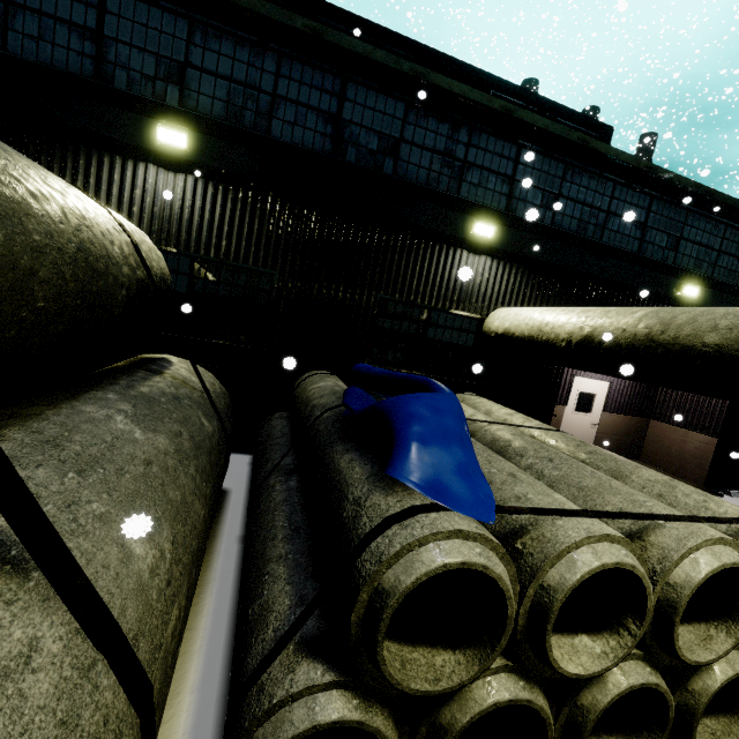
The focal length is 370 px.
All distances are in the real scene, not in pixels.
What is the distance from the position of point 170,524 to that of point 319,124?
283 inches

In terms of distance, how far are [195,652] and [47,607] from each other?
7.54 ft

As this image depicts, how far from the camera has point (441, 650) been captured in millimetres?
2320

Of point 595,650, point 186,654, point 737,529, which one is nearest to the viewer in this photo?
point 595,650

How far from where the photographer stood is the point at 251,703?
203 centimetres

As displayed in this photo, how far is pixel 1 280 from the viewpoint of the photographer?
1839 millimetres

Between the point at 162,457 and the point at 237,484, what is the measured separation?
3596 mm

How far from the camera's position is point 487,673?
7.61ft

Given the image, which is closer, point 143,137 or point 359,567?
point 359,567

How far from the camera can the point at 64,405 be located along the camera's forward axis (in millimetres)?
2537

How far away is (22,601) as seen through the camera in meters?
1.24

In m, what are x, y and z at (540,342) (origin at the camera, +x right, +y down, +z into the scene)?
(3.03, -0.48, 6.54)

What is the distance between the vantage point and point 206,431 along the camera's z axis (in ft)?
12.1

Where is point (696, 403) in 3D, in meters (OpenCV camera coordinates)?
(10.20, 1.06, 11.52)

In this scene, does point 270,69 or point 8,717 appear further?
point 270,69

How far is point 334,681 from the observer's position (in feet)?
6.66

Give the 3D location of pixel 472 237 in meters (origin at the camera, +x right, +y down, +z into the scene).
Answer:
(2.20, -2.81, 7.86)

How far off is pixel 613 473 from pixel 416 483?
10.7 ft

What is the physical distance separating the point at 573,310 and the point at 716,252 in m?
7.24

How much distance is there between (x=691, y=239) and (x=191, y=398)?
40.2 ft

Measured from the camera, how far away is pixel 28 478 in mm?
1694

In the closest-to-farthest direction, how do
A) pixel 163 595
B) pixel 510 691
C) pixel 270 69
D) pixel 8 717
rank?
pixel 8 717 < pixel 163 595 < pixel 510 691 < pixel 270 69

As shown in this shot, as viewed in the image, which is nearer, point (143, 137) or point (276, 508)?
point (276, 508)
